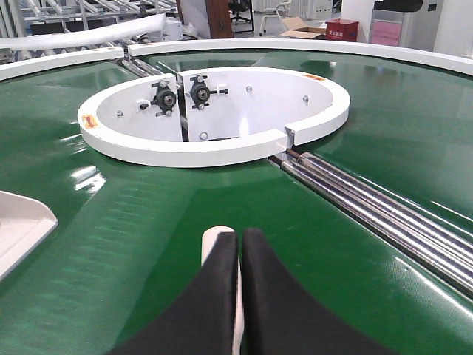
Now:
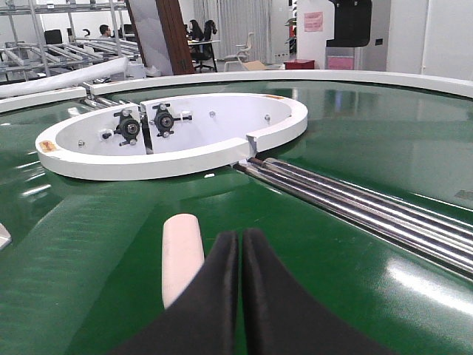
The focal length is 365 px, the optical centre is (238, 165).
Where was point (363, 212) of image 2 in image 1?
[399, 229]
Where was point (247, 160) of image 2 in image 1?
[283, 152]
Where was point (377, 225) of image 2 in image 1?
[412, 248]
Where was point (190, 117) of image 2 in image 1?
[226, 91]
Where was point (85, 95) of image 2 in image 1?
[123, 55]
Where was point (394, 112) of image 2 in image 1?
[441, 104]
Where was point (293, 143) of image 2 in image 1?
[332, 136]
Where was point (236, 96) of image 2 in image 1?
[275, 72]
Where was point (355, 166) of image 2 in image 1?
[395, 171]
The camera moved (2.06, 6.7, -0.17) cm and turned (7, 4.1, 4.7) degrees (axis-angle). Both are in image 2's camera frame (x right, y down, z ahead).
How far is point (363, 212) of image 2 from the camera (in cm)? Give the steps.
Match in image 1: (399, 229)
Lens distortion: small
Without the rotation = (399, 229) rotated by (-7, -4.1, -4.7) degrees = (379, 261)
Parallax in y = 261 - 212 = 49 px
Pixels from centre = 261 - 165 = 96 px
Depth = (focal length * move down - pixels from centre * move ahead) / parallax = (365 * 6.7 - 96 * (-0.17)) / 49 = (2445.5 - (-16.32)) / 49 = 2461.82 / 49 = 50.2 cm
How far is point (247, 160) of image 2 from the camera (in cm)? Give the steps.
Match in image 1: (283, 152)
Lens distortion: small
Without the rotation = (283, 152) rotated by (-7, -4.1, -4.7) degrees = (257, 194)
Parallax in y = 194 - 160 = 34 px
Pixels from centre = 194 - 165 = 29 px
Depth = (focal length * move down - pixels from centre * move ahead) / parallax = (365 * 6.7 - 29 * (-0.17)) / 34 = (2445.5 - (-4.93)) / 34 = 2450.43 / 34 = 72.1 cm
